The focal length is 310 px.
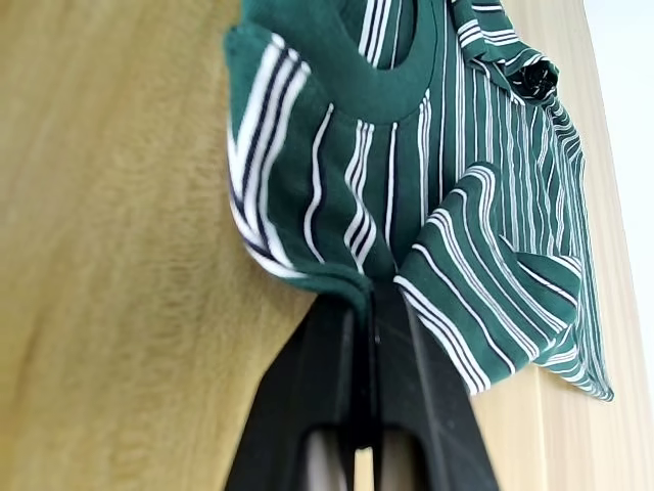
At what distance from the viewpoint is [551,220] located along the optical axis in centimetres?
29.1

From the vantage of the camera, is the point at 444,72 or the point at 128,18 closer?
the point at 128,18

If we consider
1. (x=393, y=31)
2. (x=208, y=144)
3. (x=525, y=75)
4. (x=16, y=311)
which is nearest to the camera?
(x=16, y=311)

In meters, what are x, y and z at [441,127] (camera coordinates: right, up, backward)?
(0.067, 0.083, -0.188)

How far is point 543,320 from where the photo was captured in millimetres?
180

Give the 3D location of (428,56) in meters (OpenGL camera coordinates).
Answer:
(0.058, 0.125, -0.186)

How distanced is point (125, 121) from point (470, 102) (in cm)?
21.6

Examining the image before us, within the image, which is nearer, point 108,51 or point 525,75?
point 108,51

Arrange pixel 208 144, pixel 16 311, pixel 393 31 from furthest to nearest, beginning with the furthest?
pixel 393 31 → pixel 208 144 → pixel 16 311

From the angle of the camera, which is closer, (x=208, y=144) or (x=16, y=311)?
(x=16, y=311)

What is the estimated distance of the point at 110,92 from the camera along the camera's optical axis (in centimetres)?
9.6

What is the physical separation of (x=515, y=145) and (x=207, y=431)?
0.977 feet

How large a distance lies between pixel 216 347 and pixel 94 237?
0.05m

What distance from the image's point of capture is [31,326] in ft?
0.26

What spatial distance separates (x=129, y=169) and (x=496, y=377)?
6.98 inches

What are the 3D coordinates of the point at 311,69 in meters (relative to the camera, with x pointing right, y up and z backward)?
(-0.008, 0.080, -0.126)

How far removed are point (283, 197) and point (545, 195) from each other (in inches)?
11.36

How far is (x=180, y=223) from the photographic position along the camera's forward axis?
10.2cm

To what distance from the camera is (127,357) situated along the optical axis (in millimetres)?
91

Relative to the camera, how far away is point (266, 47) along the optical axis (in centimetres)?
11.1

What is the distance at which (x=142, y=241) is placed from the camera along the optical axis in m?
0.10

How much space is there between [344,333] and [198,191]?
74 millimetres

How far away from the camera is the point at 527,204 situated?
0.26 m
